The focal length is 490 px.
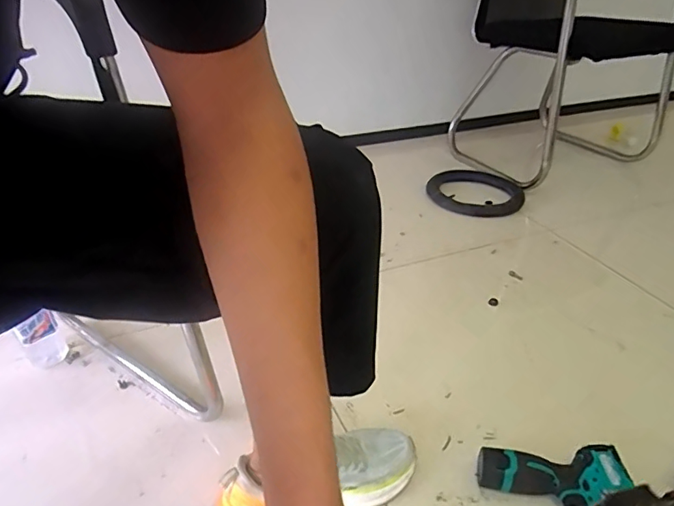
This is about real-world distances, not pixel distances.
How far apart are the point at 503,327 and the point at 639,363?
0.850 ft

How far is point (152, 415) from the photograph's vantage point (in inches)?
31.90

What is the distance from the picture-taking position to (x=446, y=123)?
1680 millimetres

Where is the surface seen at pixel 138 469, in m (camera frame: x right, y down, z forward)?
(-0.298, 0.326, 0.717)

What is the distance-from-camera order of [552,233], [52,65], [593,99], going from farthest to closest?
[593,99] → [552,233] → [52,65]

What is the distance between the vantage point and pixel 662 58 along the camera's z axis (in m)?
1.389

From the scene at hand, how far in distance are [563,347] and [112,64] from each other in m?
0.920

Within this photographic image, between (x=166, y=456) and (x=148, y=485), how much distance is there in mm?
49

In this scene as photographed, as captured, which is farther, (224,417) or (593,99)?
(593,99)

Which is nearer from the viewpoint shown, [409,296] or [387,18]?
[409,296]

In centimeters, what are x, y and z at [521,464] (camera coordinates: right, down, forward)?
(26.0, 29.8, 67.7)

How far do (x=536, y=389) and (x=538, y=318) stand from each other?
156 mm

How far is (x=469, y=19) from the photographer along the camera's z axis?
1495 mm

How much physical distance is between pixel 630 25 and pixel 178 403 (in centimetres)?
164.4

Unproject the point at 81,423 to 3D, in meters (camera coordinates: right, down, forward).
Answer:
(-0.475, 0.317, 0.887)

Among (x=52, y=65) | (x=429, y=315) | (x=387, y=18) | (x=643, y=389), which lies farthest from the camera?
(x=387, y=18)

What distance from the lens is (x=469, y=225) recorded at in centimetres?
134.9

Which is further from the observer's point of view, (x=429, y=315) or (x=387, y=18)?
(x=387, y=18)

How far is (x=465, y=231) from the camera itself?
4.353 feet

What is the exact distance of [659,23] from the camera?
142.2 cm

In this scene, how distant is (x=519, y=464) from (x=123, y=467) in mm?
589

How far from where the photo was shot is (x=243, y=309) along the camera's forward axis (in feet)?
0.927

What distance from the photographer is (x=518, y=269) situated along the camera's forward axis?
115.1 cm
